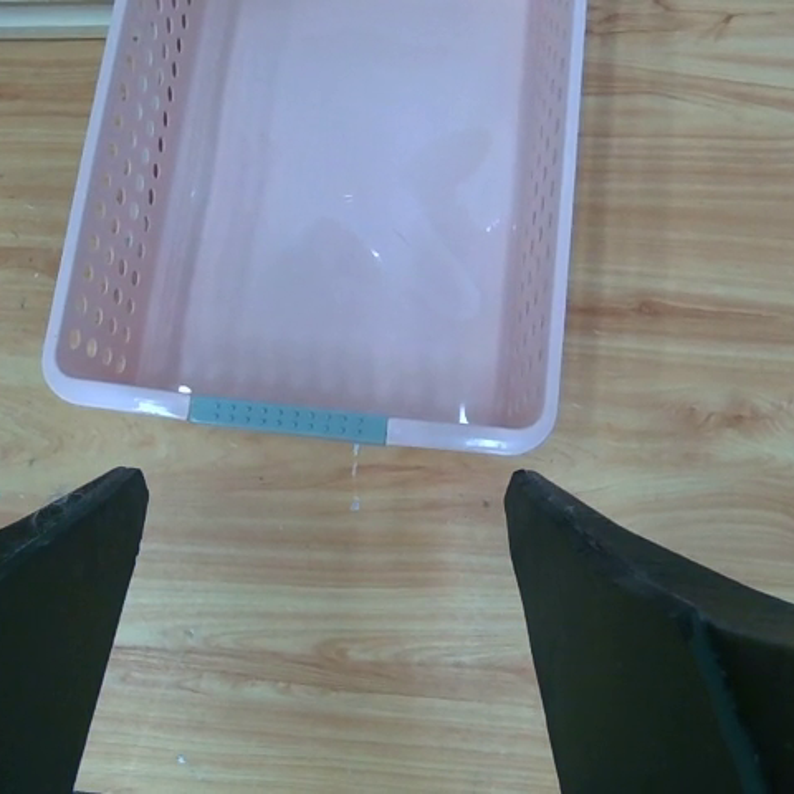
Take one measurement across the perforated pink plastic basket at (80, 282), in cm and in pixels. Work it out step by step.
True span ≈ 20.8 cm
Opposite edges: (76, 194), (571, 229)
Span in pixels = √((571 - 76)² + (229 - 194)²) = 496 px
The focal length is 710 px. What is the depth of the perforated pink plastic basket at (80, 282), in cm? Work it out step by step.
Depth = focal length × true span / span in pixels = 710 × 20.8 / 496 = 29.8 cm
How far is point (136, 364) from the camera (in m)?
0.368
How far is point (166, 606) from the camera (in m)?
0.353
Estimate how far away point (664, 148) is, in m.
0.382
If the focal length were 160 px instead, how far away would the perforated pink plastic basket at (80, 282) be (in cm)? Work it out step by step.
Depth = focal length × true span / span in pixels = 160 × 20.8 / 496 = 6.7 cm
